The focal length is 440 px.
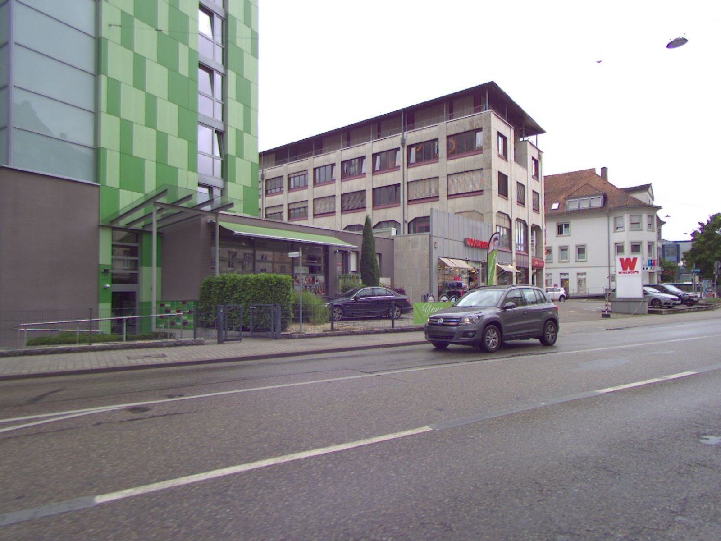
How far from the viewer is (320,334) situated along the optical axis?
544 inches

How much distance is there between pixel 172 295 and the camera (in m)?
17.4

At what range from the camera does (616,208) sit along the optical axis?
56770 millimetres

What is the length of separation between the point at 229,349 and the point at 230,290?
5.08 meters

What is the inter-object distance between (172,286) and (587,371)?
15055mm

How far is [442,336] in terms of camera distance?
437 inches

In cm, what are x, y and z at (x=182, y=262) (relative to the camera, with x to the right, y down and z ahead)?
(-697, -30, 1719)

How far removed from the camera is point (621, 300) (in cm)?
2830

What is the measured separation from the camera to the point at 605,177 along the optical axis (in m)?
61.8

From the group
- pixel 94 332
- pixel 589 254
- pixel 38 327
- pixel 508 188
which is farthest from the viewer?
pixel 589 254

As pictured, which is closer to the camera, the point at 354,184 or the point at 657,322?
the point at 657,322

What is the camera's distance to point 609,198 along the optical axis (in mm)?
58401

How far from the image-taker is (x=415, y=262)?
26.6 metres

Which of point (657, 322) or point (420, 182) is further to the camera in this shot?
point (420, 182)

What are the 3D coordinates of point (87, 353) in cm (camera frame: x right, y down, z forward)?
(-618, 181, 984)

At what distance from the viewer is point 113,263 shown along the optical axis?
54.6ft

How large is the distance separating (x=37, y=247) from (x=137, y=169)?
15.2 feet

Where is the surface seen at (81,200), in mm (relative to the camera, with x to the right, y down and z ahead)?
(-9719, -2351, 15183)

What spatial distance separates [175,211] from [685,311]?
28.9m

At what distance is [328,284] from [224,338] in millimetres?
10342

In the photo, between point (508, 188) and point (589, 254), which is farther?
point (589, 254)

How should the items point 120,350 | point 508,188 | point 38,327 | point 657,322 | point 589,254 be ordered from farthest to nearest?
point 589,254, point 508,188, point 657,322, point 38,327, point 120,350

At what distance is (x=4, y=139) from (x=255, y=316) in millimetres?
9288
